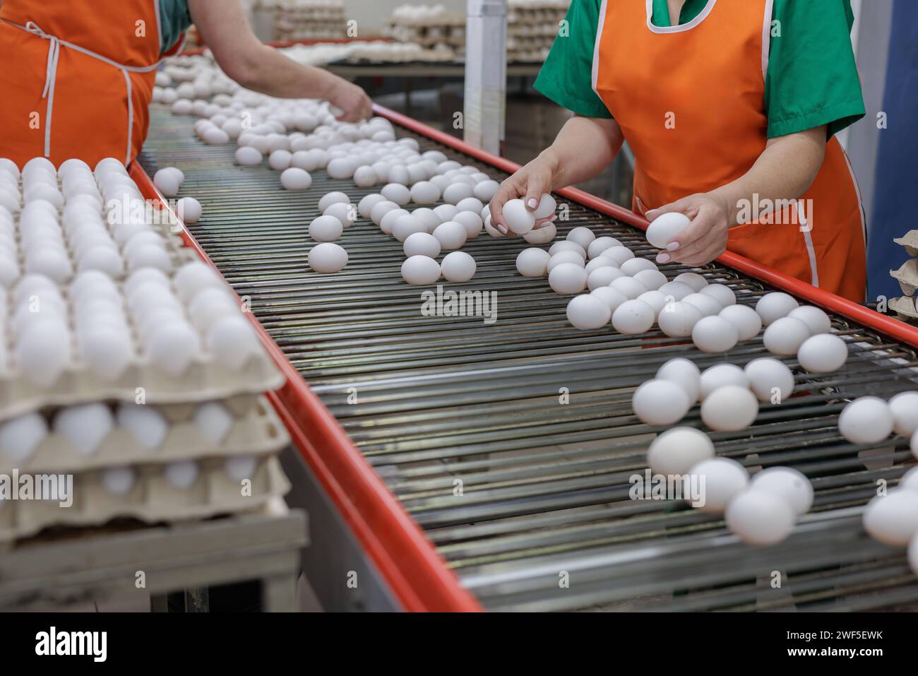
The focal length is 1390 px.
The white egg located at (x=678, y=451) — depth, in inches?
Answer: 43.4 in.
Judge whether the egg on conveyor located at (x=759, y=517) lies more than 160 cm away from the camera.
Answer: No.
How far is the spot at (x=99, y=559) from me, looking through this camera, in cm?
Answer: 93.3 cm.
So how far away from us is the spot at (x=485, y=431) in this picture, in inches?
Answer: 46.1 in.
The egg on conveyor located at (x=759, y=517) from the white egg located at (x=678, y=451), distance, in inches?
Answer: 4.0 in.
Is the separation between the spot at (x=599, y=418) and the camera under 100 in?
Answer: Yes.
